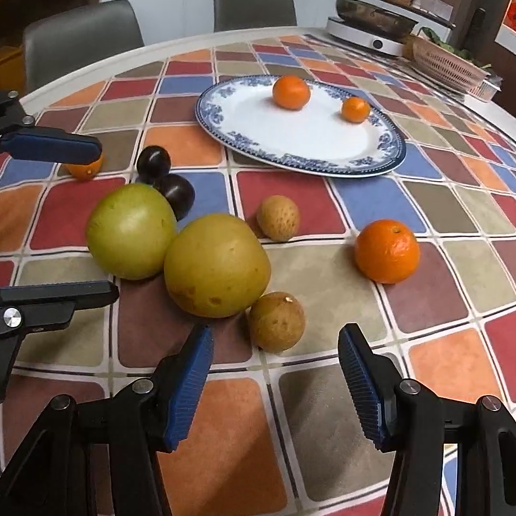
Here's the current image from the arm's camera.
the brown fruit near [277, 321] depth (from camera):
12.4cm.
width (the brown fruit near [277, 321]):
2.6cm.
